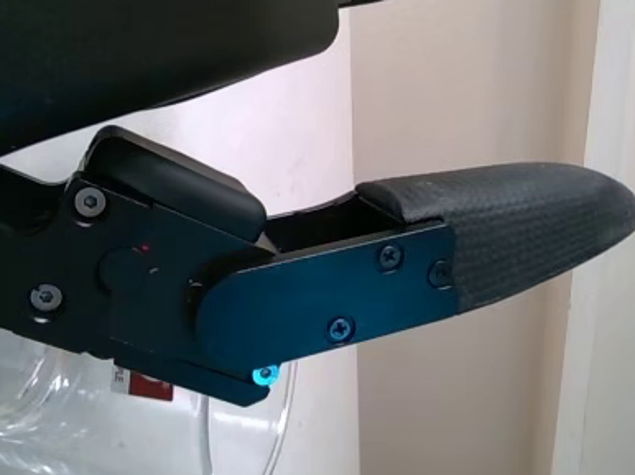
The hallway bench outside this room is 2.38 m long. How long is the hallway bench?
The hallway bench is 2.38 m long.
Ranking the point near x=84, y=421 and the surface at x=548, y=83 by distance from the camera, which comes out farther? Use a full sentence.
In this photo, of the point near x=84, y=421 and the surface at x=548, y=83, the more distant one is the surface at x=548, y=83.
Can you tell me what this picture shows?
A black mechanical robot finger with a dark textured tip stretches across the view, with a clear, shiny object behind it at the lower left and pale surfaces in the background.
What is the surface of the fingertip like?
Finely ridged or textured
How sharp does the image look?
It looks a little soft and grainy, with limited fine detail.
